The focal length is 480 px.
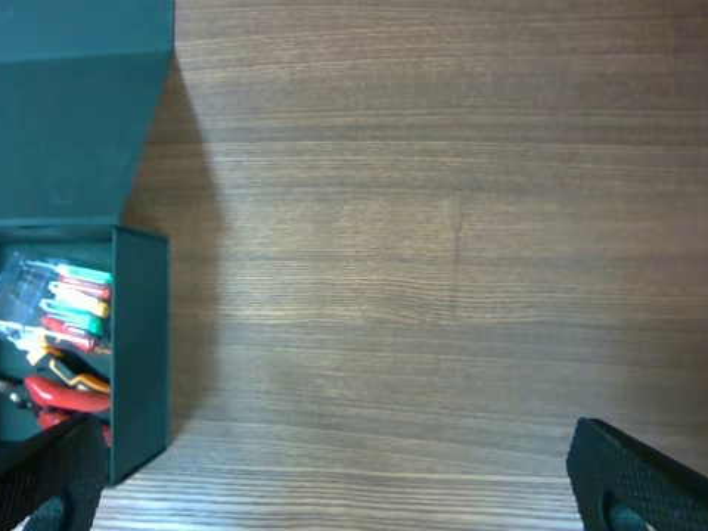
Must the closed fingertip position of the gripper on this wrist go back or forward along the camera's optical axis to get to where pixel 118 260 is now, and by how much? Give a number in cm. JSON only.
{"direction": "forward", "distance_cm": 23.4}

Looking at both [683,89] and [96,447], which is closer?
[96,447]

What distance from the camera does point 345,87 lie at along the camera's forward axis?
401 millimetres

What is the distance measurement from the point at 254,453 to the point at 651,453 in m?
0.360

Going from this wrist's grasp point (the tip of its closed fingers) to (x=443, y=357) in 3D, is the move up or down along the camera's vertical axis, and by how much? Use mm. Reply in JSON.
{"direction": "down", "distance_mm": 39}

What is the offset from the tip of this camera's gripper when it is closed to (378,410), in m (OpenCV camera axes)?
(0.022, 0.082, 0.291)

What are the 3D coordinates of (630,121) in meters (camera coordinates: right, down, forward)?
(0.219, -0.114, 0.384)

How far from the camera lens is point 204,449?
393 millimetres

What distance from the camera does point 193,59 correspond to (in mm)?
411

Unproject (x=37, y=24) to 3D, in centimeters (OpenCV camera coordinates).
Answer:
(-28.9, -22.0, 42.2)

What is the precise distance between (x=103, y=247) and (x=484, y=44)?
363mm

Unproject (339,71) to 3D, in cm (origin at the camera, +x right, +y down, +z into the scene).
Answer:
(-1.2, -16.3, 40.2)

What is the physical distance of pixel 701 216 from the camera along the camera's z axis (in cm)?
37.7

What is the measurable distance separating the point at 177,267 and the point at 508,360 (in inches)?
11.09

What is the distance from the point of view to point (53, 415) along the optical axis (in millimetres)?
381

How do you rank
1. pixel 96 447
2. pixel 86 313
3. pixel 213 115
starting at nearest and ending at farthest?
pixel 96 447 < pixel 86 313 < pixel 213 115

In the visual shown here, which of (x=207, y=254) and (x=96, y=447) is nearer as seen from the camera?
(x=96, y=447)

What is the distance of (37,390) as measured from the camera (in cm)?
37.3

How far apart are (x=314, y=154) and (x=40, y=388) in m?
0.292

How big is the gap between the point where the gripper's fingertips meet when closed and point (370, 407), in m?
0.302

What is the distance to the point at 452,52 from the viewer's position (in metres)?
0.396

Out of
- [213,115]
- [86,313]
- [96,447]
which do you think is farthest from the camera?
[213,115]

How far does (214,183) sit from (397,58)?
186 mm

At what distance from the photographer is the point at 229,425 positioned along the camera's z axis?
15.46 inches

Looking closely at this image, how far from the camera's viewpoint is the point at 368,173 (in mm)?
396

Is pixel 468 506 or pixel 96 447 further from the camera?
pixel 468 506

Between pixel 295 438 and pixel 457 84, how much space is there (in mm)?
319
